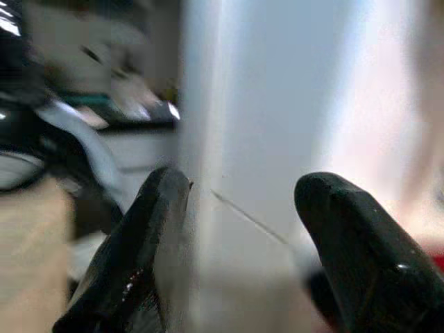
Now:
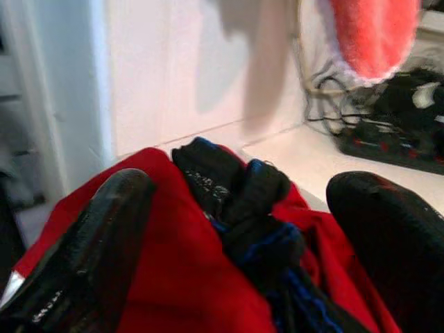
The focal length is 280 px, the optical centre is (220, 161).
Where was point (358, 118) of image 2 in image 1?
out of view
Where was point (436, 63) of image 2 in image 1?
out of view
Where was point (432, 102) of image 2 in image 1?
out of view
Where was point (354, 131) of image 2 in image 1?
out of view
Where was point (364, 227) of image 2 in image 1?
on the gripper
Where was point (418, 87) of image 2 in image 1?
out of view
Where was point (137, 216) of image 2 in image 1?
on the gripper
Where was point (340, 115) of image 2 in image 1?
out of view
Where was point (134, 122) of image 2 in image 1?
hidden
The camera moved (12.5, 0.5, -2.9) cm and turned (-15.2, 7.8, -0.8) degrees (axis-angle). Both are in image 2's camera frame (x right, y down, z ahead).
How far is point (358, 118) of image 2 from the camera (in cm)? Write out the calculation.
Match in image 1: out of view, so can't triangulate
Depth by eye ≈ 63.8 cm
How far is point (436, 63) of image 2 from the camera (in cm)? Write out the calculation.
Match in image 1: out of view, so can't triangulate
Depth by eye ≈ 67.4 cm
